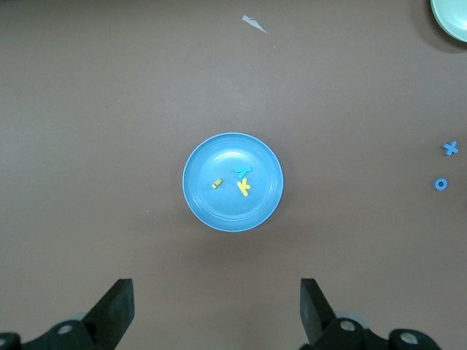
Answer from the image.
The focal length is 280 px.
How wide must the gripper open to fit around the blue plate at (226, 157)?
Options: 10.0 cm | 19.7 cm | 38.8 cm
19.7 cm
